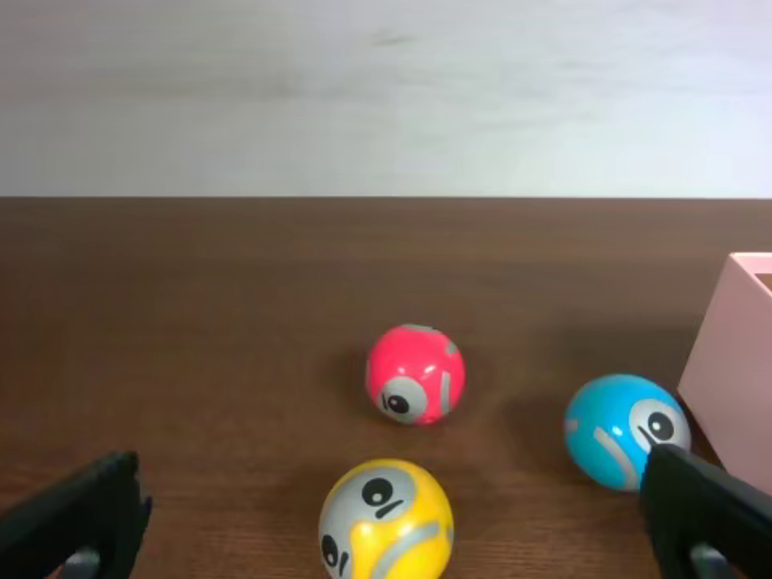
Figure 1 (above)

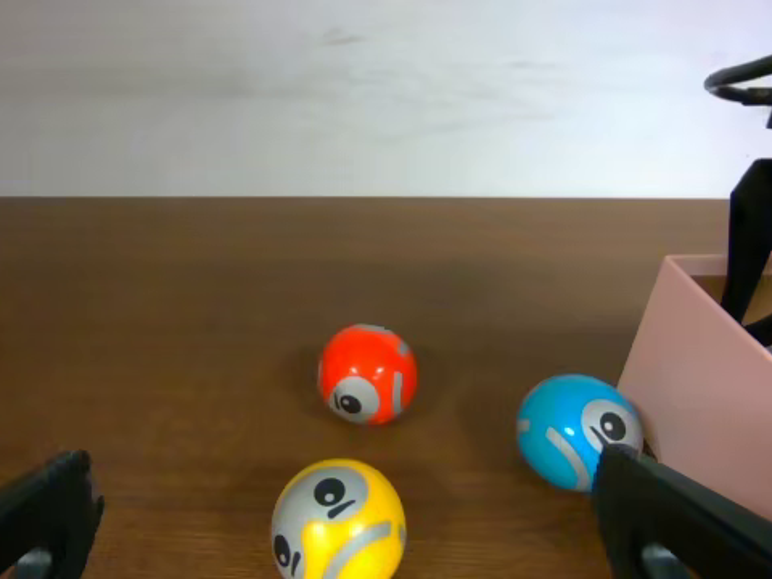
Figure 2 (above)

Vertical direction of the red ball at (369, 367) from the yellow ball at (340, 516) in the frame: up
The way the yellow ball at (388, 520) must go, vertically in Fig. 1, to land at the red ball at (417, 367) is up.
